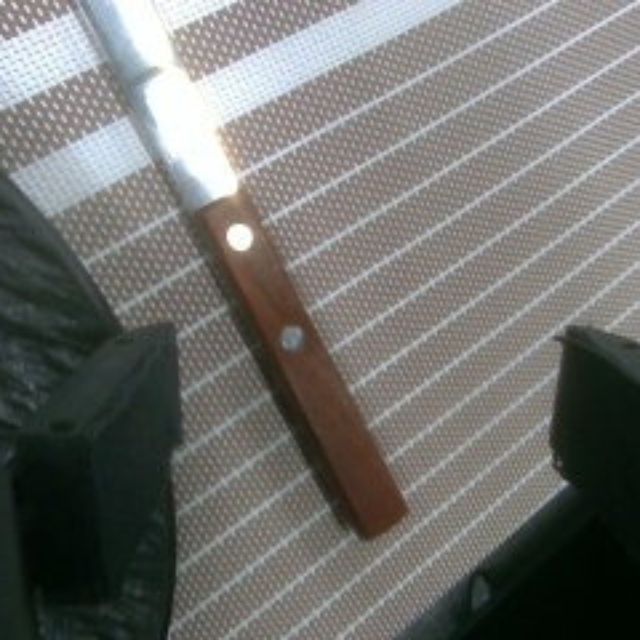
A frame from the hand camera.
- Any idea how wide the wooden handle at <300, 366> is?
- 1.4 centimetres
- What's your best estimate of how long the wooden handle at <300, 366> is?
[a] 2.6 centimetres
[b] 4.9 centimetres
[c] 9.5 centimetres
[d] 18.4 centimetres
- c
